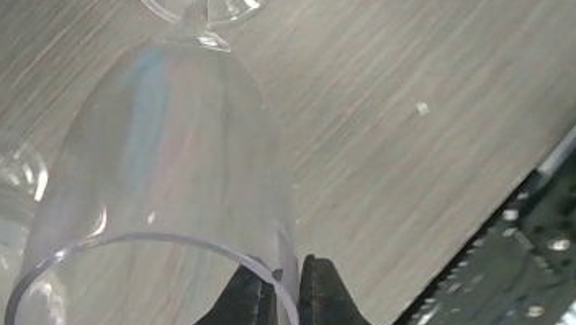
Subtracting the depth of the point at column 110, row 28 from that of the point at column 403, row 255 gives 9.5 centimeters.
The point at column 382, row 160 appears at a camera distance of 45.7 centimeters.
From the viewpoint of this photo, the point at column 285, row 128 is 42.9 centimeters away.
From the lens, the point at column 298, row 226 is about 44.5 centimeters away.
The z-distance from the camera to the point at column 300, row 144 is 43.5 centimeters.
